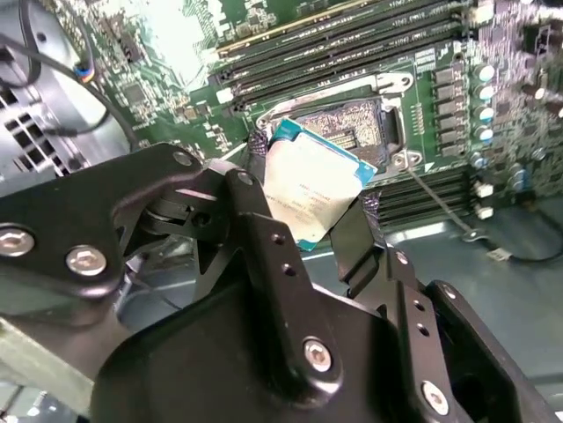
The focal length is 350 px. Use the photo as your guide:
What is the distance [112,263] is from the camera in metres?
0.06

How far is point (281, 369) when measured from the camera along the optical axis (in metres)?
0.06

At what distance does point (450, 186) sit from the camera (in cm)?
25.6

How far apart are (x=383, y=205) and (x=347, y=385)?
216 mm

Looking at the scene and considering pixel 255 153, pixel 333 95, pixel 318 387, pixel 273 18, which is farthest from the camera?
pixel 333 95

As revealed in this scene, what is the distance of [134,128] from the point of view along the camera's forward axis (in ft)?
0.80

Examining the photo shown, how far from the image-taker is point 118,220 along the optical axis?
0.255 ft

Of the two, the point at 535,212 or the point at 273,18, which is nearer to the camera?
the point at 273,18

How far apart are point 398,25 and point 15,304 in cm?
21.5

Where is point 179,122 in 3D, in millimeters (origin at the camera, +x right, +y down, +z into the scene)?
(-69, -60, 240)

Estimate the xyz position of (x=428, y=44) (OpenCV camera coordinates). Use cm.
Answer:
(8.6, -9.6, 20.1)

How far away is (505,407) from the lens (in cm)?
7.9

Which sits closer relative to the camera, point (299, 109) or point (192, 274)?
point (299, 109)

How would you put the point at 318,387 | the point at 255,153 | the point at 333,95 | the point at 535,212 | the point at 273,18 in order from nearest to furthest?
the point at 318,387 → the point at 255,153 → the point at 273,18 → the point at 333,95 → the point at 535,212

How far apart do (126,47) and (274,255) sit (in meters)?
0.20

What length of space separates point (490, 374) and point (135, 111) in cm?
23.8

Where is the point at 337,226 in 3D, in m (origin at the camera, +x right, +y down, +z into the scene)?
(0.026, 0.008, 0.158)

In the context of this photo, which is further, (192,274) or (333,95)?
(192,274)

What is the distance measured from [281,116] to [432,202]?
0.13 meters

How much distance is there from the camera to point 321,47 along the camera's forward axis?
0.20 meters

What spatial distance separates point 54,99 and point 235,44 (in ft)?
0.47

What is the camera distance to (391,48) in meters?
0.20

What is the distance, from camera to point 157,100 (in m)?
0.23
